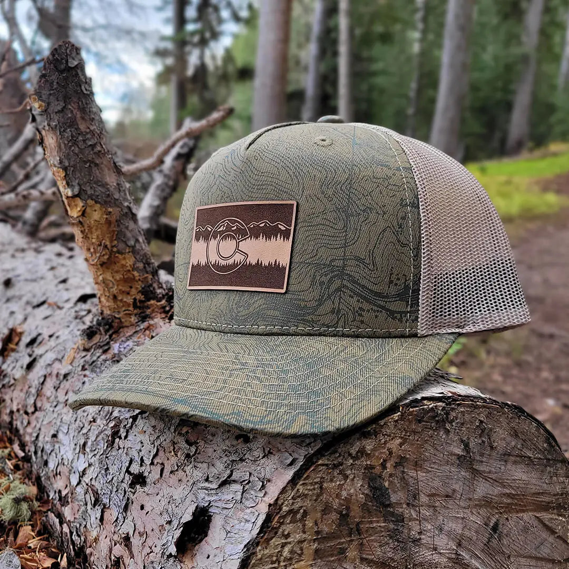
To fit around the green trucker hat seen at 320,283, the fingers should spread 15.1 cm.
